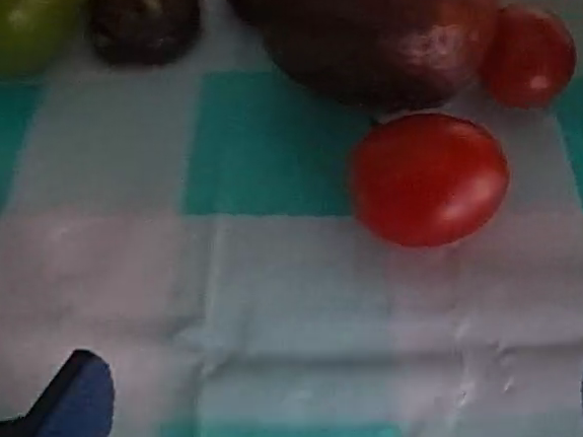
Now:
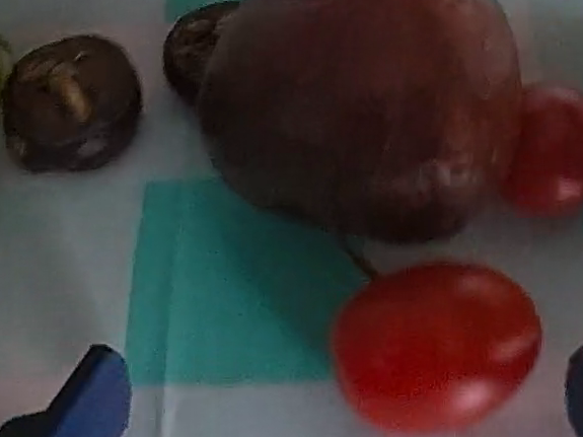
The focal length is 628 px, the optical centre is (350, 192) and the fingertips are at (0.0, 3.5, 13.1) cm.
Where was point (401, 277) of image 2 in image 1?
[401, 123]
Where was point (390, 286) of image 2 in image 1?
[392, 129]
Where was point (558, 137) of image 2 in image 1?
[531, 43]
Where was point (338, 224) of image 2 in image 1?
[355, 99]
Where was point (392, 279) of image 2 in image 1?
[394, 124]
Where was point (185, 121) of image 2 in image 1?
[238, 28]
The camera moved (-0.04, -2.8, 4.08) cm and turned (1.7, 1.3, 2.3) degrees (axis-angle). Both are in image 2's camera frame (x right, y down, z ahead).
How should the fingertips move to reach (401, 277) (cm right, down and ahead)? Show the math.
Match in image 1: (401, 123)
Lens distortion: small
Without the rotation = (401, 123) rotated by (-1.7, -1.3, -2.3) degrees = (384, 140)
Shift in y = 140 - 277 = -137 px
Pixels from centre = 140 - 192 = -52 px
Depth = (focal length * move down - pixels from centre * move ahead) / shift = (628 * (-2.8) - (-52) * 4.08) / (-137) = (-1758.4 - (-212.16)) / (-137) = -1546.24 / (-137) = 11.3 cm
Right of the camera = (x - centre x) * depth / focal length = (401 - 350) * 11.3 / 628 = 0.9 cm
Down from the camera = (y - centre y) * depth / focal length = (277 - 192) * 11.3 / 628 = 1.5 cm
From the fingertips = (right, down, depth) - fingertips = (0.9, 1.5, 11.3) - (0.0, 3.5, 13.1) = (0.9, -2.0, -1.8) cm
If I closed now, would that point be between the fingertips? no
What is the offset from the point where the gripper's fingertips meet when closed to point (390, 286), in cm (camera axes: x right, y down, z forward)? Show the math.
Match in image 1: (392, 129)
Lens distortion: small
Without the rotation = (392, 129) rotated by (-1.7, -1.3, -2.3) degrees = (375, 146)
Shift in y = 146 - 286 = -140 px
Pixels from centre = 146 - 192 = -46 px
Depth = (focal length * move down - pixels from centre * move ahead) / shift = (628 * (-2.8) - (-46) * 4.08) / (-140) = (-1758.4 - (-187.68)) / (-140) = -1570.72 / (-140) = 11.2 cm
Right of the camera = (x - centre x) * depth / focal length = (390 - 350) * 11.2 / 628 = 0.7 cm
Down from the camera = (y - centre y) * depth / focal length = (286 - 192) * 11.2 / 628 = 1.7 cm
From the fingertips = (right, down, depth) - fingertips = (0.7, 1.7, 11.2) - (0.0, 3.5, 13.1) = (0.7, -1.8, -1.9) cm
If I closed now, would that point be between the fingertips? no
